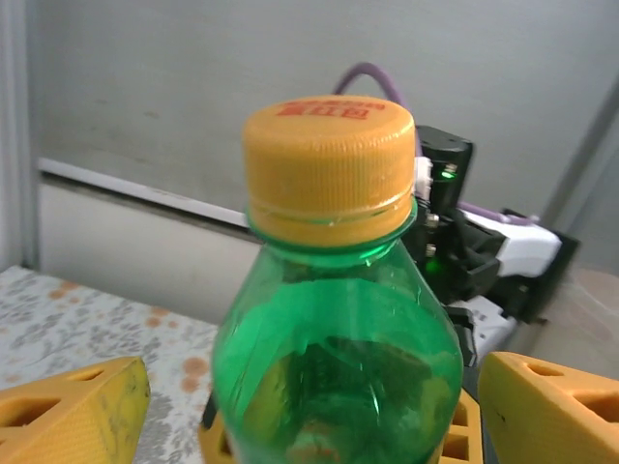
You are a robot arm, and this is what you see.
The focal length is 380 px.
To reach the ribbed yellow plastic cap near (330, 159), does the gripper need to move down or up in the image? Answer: Up
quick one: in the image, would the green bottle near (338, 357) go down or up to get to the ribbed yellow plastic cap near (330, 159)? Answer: Up
